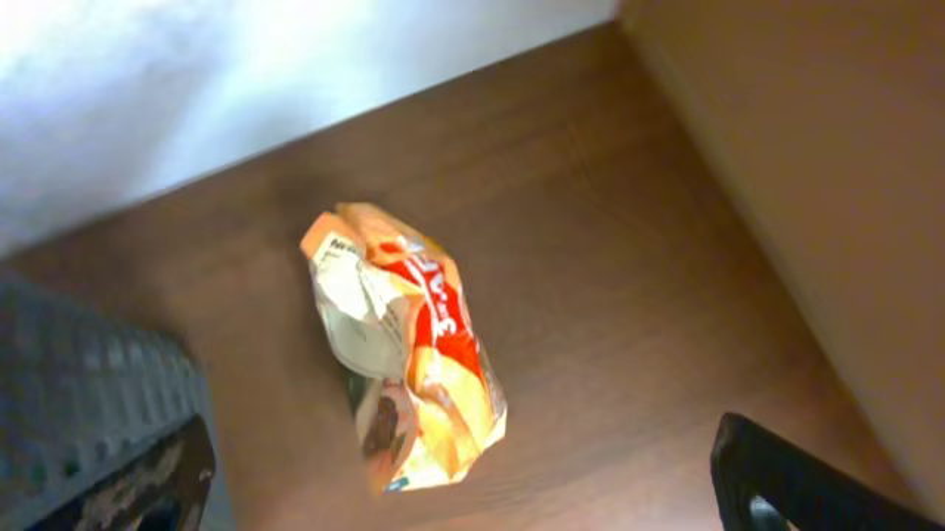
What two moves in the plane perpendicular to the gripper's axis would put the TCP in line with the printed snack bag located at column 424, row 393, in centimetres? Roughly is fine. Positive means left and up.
3, -12
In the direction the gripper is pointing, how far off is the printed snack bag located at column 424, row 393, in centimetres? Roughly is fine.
16
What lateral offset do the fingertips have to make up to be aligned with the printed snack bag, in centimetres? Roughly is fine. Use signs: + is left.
3
